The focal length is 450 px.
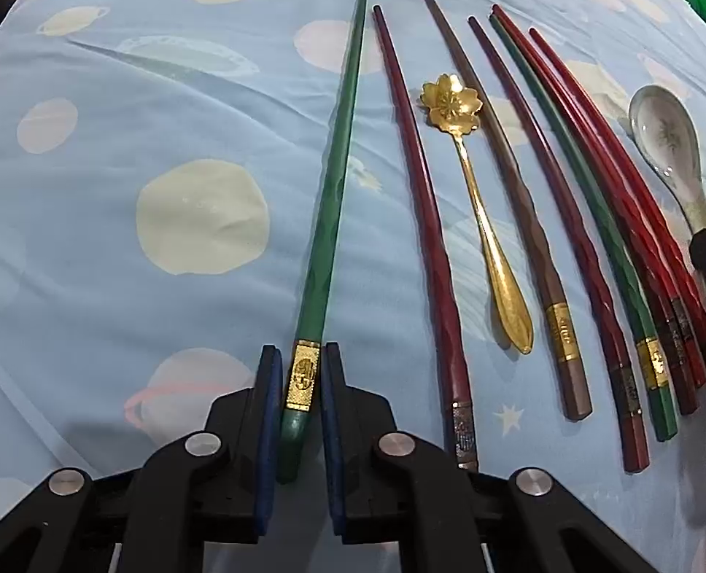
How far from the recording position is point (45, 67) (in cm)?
16.4

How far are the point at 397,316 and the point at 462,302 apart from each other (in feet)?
0.075

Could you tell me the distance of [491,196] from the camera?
166mm

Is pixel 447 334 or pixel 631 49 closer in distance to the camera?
pixel 447 334

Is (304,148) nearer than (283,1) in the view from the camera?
Yes

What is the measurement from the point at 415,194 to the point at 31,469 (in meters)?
0.158

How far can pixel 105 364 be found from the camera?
11.8cm

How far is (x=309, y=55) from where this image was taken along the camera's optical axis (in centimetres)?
18.5

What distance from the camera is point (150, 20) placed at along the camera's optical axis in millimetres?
185

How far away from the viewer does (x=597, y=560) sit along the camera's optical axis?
0.053 meters

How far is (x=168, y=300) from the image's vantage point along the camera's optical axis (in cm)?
12.9

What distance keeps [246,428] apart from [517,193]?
0.133m

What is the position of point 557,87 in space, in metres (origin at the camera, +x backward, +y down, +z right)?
(-0.203, -0.101, 0.111)

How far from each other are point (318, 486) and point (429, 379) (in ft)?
0.148

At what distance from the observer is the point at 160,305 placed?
0.420 ft

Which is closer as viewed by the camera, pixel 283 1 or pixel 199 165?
pixel 199 165

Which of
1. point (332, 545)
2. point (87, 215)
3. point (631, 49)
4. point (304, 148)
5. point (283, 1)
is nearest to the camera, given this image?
point (332, 545)

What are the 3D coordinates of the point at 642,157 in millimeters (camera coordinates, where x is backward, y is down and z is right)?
(-196, -63, 157)

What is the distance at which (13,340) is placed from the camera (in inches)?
4.47

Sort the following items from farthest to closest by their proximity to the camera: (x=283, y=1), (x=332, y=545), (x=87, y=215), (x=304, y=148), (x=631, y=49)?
(x=631, y=49) → (x=283, y=1) → (x=304, y=148) → (x=87, y=215) → (x=332, y=545)

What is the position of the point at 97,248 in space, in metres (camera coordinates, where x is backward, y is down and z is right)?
(-0.132, -0.011, -0.085)

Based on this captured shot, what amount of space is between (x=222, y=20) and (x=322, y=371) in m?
0.181

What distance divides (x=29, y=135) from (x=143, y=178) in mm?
66
